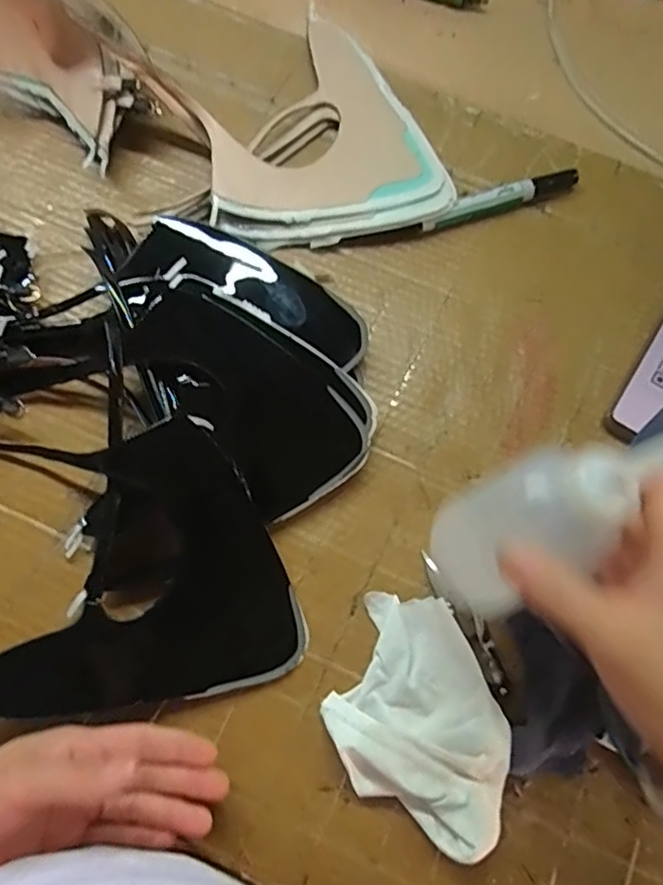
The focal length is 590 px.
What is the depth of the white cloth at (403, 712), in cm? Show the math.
Opposite edges: (364, 596), (492, 852)
Physical size parallel to the image plane ≈ 17.9 cm
Apparent size = √((492 - 364)² + (852 - 596)²) = 286 px
Depth = focal length · physical size / apparent size = 590 · 17.9 / 286 = 36.9 cm
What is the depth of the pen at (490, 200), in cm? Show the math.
Opposite edges: (420, 223), (578, 179)
Physical size parallel to the image plane ≈ 13.5 cm
Apparent size = √((578 - 420)² + (223 - 179)²) = 164 px
Depth = focal length · physical size / apparent size = 590 · 13.5 / 164 = 48.6 cm
